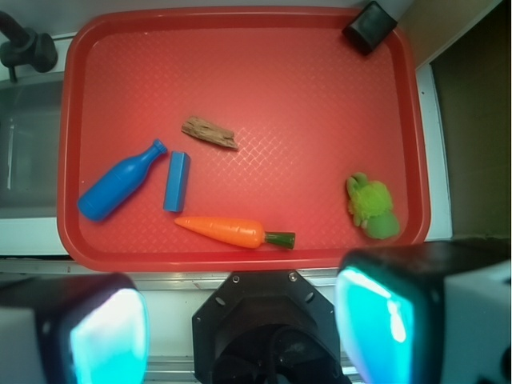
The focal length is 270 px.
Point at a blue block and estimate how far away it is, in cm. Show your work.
Pixel: (176, 181)
Edges: (172, 212), (181, 152)
Size in pixels = √((181 − 172)² + (212 − 152)²) = 61 px
Physical size ≈ 6.3 cm
Distance = focal length × physical size ÷ size in pixels = 270 × 6.3 ÷ 61 = 27.9 cm
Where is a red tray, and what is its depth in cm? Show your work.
Pixel: (321, 72)
Edges: (60, 139), (423, 139)
Size in pixels = 423 − 60 = 363 px
Physical size ≈ 42.8 cm
Distance = focal length × physical size ÷ size in pixels = 270 × 42.8 ÷ 363 = 31.8 cm
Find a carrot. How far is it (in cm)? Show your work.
Pixel: (231, 231)
Edges: (182, 226), (294, 239)
Size in pixels = √((294 − 182)² + (239 − 226)²) = 113 px
Physical size ≈ 11.9 cm
Distance = focal length × physical size ÷ size in pixels = 270 × 11.9 ÷ 113 = 28.4 cm
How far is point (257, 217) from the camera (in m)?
0.299
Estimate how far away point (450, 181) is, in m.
0.315
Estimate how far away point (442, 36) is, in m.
0.260
